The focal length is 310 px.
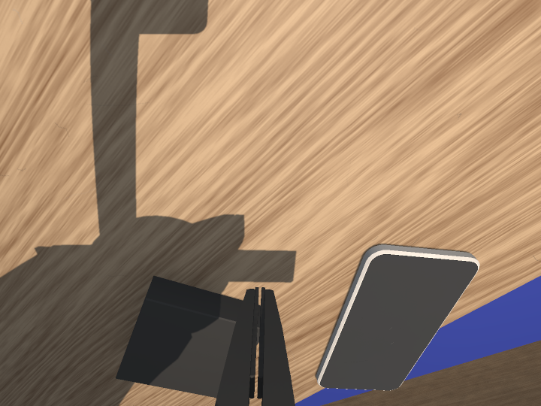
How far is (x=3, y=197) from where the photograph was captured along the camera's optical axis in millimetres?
172

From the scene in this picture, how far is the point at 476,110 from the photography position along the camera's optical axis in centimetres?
15.6

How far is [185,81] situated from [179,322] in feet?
0.483

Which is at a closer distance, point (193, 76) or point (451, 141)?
point (193, 76)

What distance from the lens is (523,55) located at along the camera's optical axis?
0.143 meters

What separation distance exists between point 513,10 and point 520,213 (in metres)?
0.116

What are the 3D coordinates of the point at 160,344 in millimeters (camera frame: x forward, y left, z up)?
(214, 75, -97)

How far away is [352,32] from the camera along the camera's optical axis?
0.444 feet

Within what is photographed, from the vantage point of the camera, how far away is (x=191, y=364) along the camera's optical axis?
0.748ft

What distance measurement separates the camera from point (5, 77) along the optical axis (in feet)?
0.459

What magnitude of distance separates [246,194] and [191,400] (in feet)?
0.758

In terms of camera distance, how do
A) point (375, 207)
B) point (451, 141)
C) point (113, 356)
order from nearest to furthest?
1. point (451, 141)
2. point (375, 207)
3. point (113, 356)

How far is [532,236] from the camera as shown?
0.201 m

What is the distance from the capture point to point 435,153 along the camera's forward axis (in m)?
0.167

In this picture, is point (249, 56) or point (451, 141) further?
point (451, 141)

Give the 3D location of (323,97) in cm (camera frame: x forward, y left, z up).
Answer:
(15.0, -2.5, 5.0)

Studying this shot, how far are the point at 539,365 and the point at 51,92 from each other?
2514mm

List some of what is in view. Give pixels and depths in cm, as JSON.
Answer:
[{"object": "box", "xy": [181, 338], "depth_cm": 21.2}, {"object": "phone", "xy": [393, 315], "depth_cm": 22.5}]
